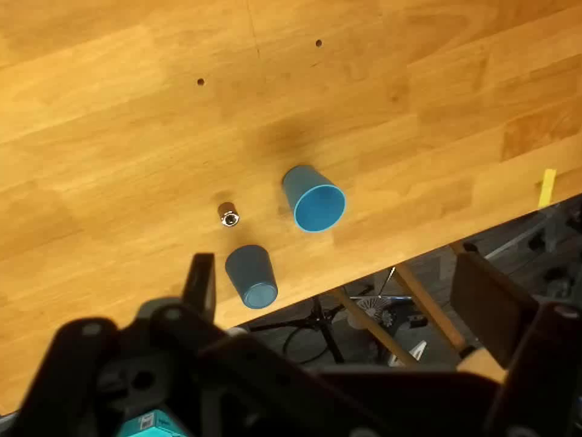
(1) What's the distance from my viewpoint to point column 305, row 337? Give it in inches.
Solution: 83.4 inches
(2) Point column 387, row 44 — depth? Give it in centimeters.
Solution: 60.5 centimeters
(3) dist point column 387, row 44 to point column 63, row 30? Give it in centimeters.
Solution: 40.1 centimeters
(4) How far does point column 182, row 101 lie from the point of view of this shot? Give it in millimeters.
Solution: 556 millimeters
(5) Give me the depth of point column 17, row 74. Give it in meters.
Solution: 0.480 meters
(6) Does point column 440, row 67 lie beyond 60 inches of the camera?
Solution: no
